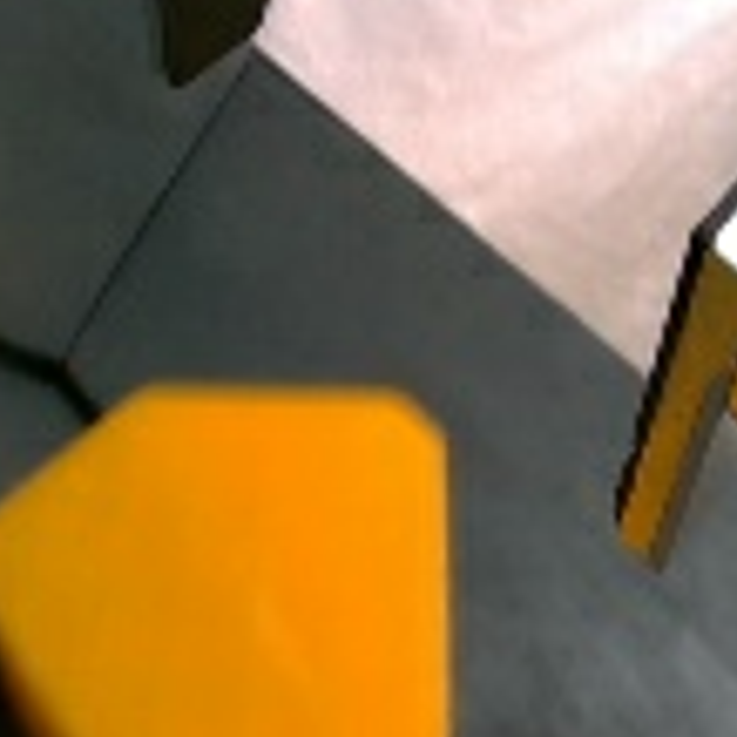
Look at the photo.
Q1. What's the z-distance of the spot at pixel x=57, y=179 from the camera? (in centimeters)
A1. 47.2 centimeters

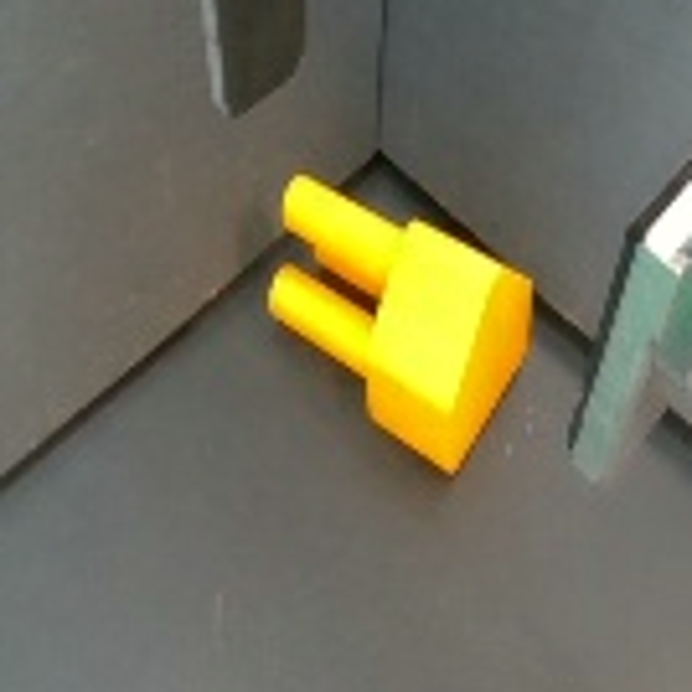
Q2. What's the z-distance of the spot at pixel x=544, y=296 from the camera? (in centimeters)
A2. 36.2 centimeters

